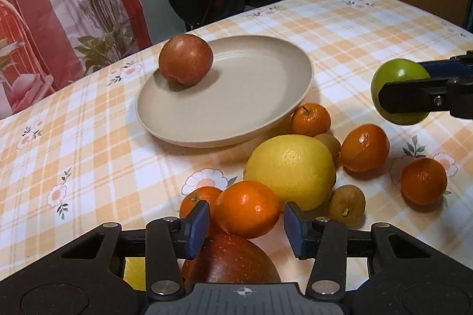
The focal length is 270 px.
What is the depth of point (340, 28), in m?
0.380
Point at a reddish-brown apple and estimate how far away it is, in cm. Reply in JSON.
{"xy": [185, 61], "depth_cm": 29.2}
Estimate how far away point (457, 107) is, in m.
0.108
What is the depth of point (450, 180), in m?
0.185
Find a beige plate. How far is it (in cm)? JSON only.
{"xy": [260, 78], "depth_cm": 31.2}
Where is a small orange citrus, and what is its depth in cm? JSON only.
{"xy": [424, 179], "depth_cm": 16.4}
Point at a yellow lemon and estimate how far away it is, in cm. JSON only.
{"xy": [296, 166], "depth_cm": 16.9}
